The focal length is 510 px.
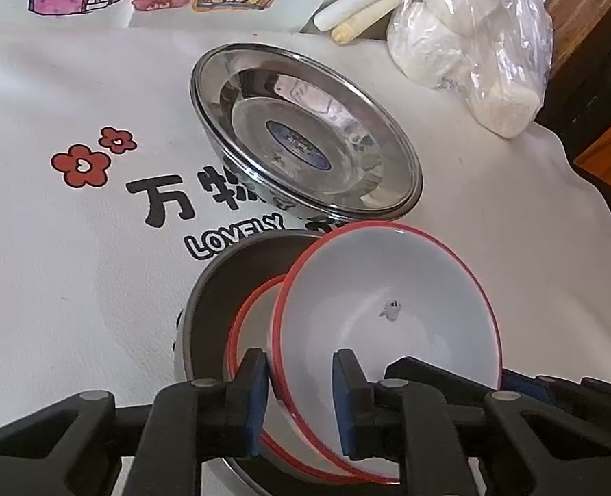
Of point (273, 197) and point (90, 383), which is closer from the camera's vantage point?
point (90, 383)

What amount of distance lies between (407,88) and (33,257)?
0.422 m

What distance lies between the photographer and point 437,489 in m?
0.063

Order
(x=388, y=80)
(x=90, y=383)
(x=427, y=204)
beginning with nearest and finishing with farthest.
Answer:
(x=90, y=383), (x=427, y=204), (x=388, y=80)

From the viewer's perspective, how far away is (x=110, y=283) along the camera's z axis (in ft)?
0.723

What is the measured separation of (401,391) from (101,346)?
5.64 inches

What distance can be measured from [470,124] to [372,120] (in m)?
0.223

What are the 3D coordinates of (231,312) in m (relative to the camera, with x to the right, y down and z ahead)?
(-0.027, 0.024, 0.184)

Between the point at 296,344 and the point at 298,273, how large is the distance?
22 mm

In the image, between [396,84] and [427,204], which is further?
[396,84]

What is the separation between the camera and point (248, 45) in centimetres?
34.5

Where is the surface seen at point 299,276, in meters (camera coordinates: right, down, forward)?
(-0.002, 0.009, 0.159)

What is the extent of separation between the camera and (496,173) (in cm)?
49.8

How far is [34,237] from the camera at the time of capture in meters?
0.212

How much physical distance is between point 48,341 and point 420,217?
27.5cm

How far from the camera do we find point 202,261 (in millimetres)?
255

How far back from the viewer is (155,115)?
0.302 metres

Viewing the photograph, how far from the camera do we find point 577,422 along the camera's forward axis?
0.273 ft

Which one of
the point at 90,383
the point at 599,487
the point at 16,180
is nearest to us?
the point at 599,487

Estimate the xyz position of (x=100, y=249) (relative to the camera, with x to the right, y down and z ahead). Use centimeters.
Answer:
(-9.6, 0.1, 22.7)

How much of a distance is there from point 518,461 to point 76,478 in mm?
69

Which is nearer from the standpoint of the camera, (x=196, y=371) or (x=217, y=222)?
(x=196, y=371)

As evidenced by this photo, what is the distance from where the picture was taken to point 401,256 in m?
0.181
